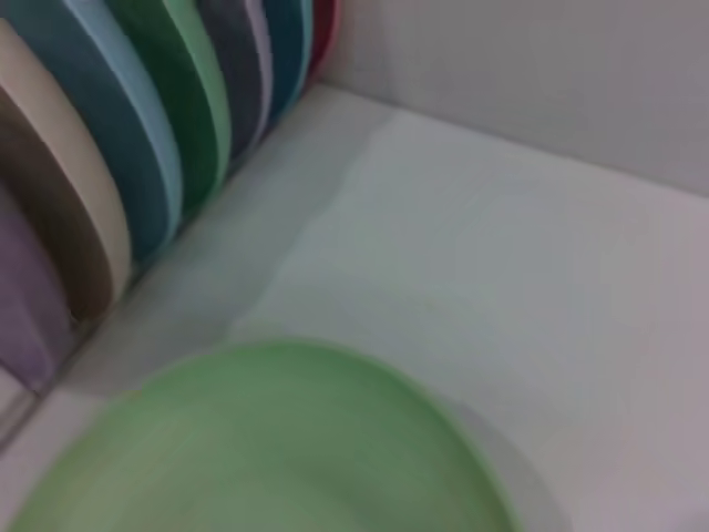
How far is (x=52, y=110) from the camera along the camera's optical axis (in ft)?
0.745

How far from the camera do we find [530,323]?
1.110 feet

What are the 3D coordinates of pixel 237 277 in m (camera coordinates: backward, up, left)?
(-0.370, -0.006, 0.069)

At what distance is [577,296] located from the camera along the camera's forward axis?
0.346 metres

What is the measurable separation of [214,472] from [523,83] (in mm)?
253

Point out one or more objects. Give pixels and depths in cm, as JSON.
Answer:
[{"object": "plate", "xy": [277, 454], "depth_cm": 28.2}]

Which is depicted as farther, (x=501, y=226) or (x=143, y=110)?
(x=501, y=226)

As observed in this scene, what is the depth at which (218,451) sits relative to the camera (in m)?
0.283

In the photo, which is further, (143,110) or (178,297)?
(178,297)

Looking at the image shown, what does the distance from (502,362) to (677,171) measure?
15.1 cm

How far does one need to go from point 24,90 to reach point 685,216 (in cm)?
32.4

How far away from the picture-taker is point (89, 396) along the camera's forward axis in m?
0.333

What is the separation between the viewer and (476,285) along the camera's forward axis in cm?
35.5

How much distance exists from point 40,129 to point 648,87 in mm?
273

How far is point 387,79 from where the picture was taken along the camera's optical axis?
41.5cm

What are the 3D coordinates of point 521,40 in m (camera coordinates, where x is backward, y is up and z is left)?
(-0.344, 0.116, -0.081)

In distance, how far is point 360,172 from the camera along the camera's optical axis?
0.410m
